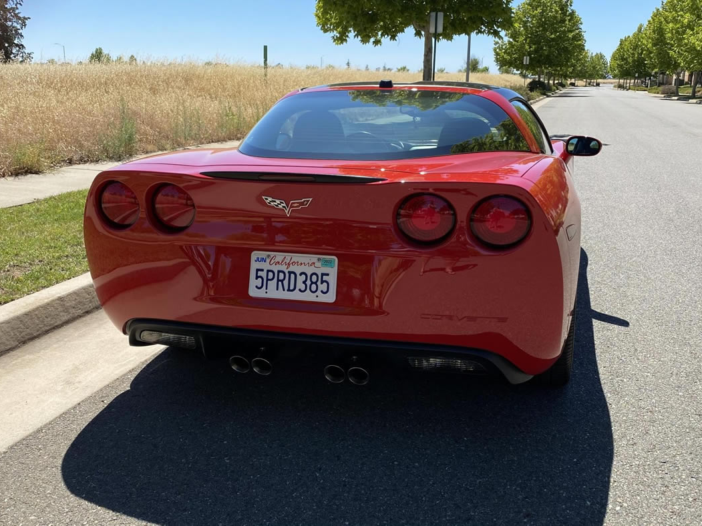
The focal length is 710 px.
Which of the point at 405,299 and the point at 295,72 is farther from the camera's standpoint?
the point at 295,72

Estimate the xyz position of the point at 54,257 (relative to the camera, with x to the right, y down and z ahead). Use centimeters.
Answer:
(-201, -3, 485)

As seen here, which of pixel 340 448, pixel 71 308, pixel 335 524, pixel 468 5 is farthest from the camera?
pixel 468 5

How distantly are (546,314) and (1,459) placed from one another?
210 cm

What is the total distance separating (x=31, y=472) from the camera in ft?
8.56

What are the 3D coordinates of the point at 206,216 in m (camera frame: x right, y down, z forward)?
(-0.55, -0.18, 2.70)

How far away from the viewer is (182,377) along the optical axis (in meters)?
3.45

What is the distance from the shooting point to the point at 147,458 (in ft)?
8.85

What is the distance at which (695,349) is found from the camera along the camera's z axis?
3788 millimetres

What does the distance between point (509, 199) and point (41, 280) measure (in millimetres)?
3111

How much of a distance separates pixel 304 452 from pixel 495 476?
2.38 ft

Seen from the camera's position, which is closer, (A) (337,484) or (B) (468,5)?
(A) (337,484)

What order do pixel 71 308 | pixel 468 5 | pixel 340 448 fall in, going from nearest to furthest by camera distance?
pixel 340 448 < pixel 71 308 < pixel 468 5

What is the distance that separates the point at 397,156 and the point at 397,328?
2.52ft

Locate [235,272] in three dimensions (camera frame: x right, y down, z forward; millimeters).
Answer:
(-435, 36, 2683)

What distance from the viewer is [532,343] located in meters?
2.58

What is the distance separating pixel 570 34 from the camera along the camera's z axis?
209ft

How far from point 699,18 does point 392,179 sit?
60450 mm

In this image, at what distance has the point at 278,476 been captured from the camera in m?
2.57

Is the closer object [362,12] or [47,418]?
[47,418]

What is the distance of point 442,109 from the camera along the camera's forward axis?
11.4 ft

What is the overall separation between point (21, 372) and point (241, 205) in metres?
1.61

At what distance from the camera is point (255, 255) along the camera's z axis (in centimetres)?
265
